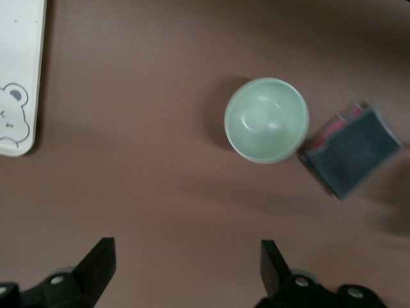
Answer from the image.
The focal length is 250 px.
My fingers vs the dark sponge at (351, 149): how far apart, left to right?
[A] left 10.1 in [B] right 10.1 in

B

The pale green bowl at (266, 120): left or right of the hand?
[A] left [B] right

B

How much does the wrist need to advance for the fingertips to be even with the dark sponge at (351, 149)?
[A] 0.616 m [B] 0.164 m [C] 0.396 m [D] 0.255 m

D

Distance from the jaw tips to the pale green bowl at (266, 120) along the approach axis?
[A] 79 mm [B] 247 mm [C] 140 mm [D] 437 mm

B

